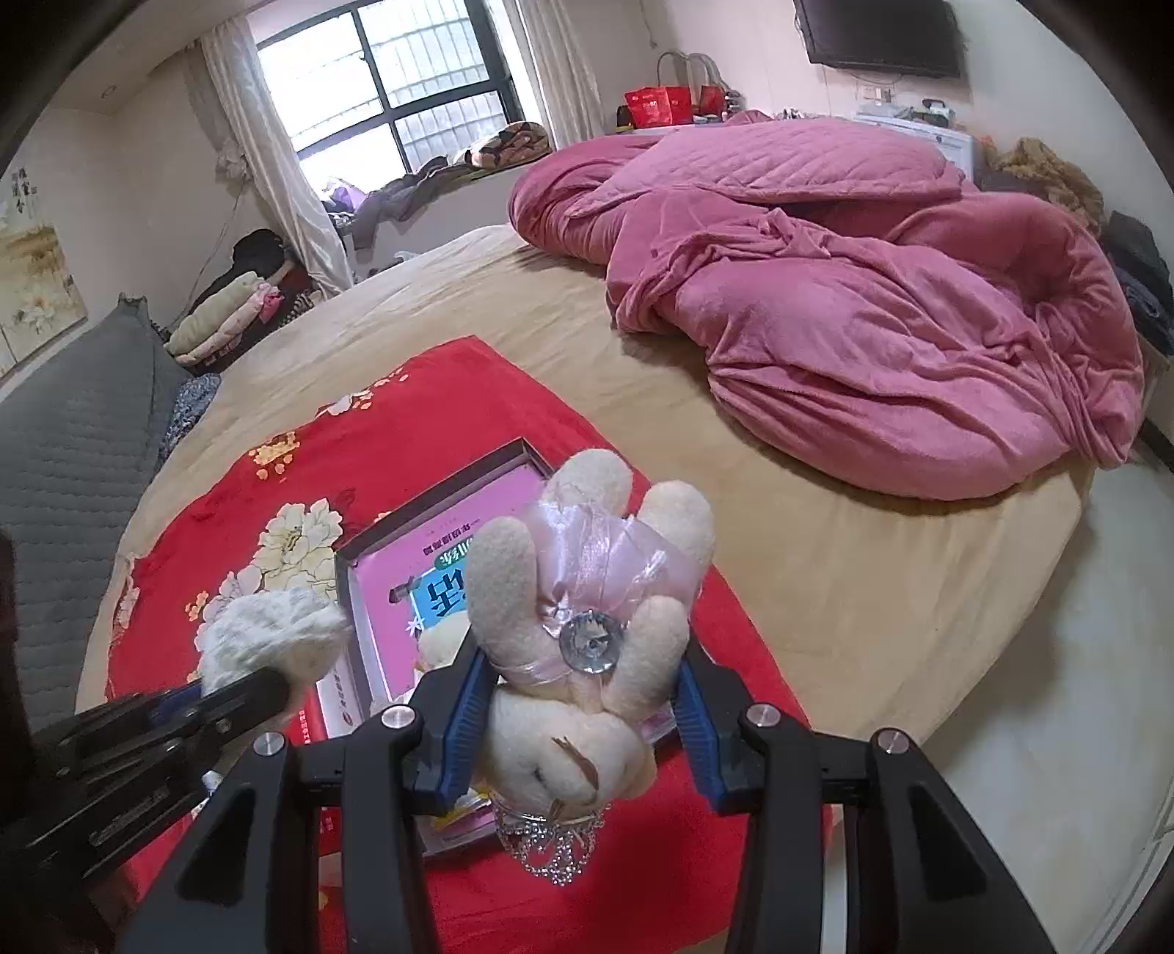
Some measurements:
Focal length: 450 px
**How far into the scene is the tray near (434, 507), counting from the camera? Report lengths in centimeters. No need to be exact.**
It's 43 cm away.

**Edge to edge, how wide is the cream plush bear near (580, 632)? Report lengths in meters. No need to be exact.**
roughly 0.05 m

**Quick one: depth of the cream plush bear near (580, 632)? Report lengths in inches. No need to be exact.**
It's 4 in away.

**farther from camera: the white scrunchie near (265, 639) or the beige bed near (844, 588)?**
The beige bed, it's more distant.

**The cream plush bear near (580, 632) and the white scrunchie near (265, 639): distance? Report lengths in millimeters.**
The distance is about 135 mm.

